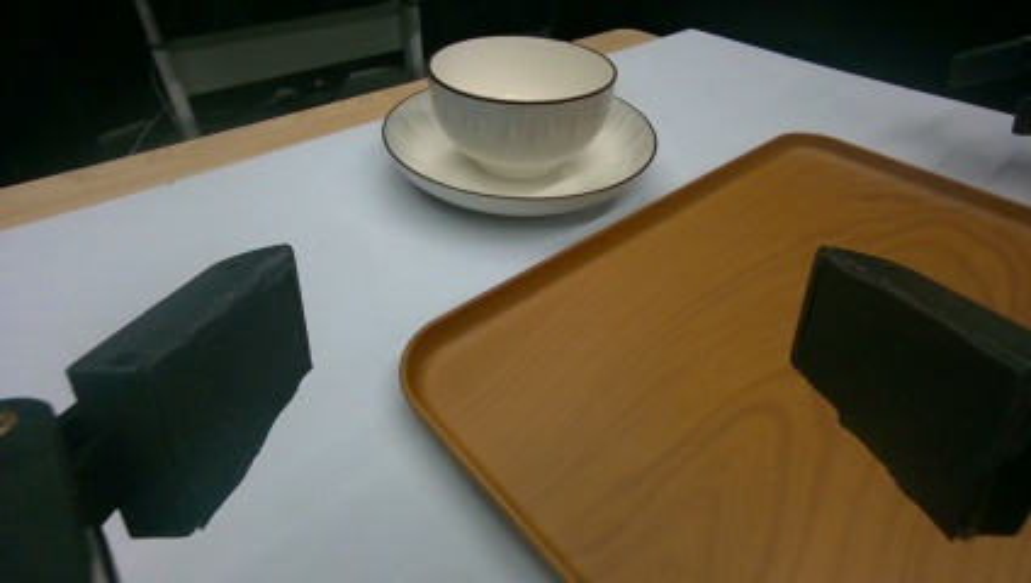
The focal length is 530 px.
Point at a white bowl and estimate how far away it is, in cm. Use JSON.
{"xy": [521, 88], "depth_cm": 37.4}
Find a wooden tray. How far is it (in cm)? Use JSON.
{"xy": [606, 389], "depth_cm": 22.7}
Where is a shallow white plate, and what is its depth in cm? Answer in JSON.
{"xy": [528, 200], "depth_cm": 28.8}
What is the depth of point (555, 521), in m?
0.183
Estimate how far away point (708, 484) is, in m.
0.195
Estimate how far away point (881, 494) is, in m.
0.194
